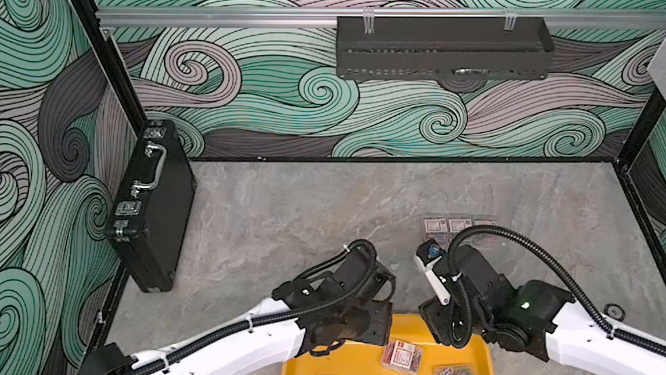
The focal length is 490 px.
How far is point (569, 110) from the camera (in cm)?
117.3
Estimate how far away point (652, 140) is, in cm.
116.9
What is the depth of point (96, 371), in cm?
43.6
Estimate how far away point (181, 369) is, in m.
0.464
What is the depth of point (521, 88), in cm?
112.7
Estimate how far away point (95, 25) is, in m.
0.959
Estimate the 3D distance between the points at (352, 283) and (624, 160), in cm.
93.9
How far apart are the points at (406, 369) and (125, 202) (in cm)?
57.5
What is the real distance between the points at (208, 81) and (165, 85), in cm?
9.9
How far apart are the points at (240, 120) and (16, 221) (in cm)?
52.3
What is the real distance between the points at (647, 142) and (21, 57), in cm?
129.6
